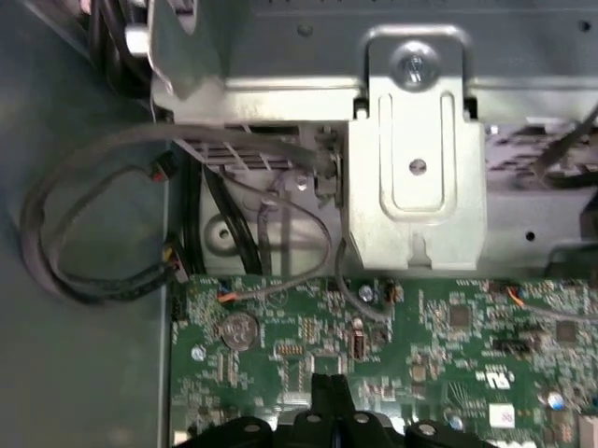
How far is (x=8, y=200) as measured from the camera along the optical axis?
0.10 m

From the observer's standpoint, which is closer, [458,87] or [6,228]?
[6,228]

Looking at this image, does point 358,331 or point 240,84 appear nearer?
point 240,84

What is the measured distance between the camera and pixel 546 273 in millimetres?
218

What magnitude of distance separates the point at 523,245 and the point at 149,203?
21.4 cm

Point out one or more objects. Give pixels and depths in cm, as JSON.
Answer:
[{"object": "green circuit board", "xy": [449, 326], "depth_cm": 20.5}]

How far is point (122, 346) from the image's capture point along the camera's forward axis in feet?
0.53

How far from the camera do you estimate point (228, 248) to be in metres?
0.23

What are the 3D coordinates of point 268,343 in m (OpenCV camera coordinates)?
(-0.017, 0.065, 0.208)

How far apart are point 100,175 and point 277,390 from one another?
145 mm

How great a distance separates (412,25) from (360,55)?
2.2 centimetres

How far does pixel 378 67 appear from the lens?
0.430 ft

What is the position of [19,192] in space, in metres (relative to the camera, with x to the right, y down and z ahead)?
(-0.080, -0.010, 0.104)

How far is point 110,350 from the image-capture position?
0.500ft

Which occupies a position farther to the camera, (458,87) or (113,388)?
(113,388)

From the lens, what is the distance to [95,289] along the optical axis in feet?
0.43

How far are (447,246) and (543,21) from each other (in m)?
0.09

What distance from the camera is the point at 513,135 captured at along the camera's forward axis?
0.15m
